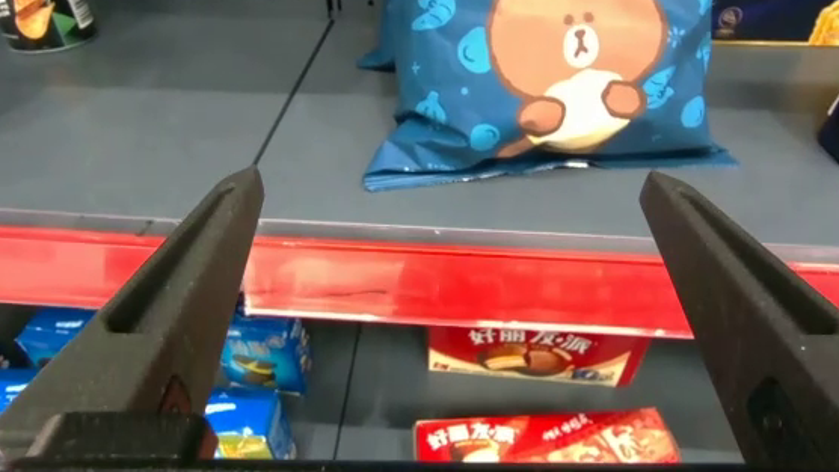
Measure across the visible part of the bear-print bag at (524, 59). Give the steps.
Physical span: about 20.8 cm
Edges: (365, 59), (708, 59)
Span in the image = 708 - 365 = 343 px
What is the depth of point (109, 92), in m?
0.323
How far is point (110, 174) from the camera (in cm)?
25.8
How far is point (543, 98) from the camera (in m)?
0.215
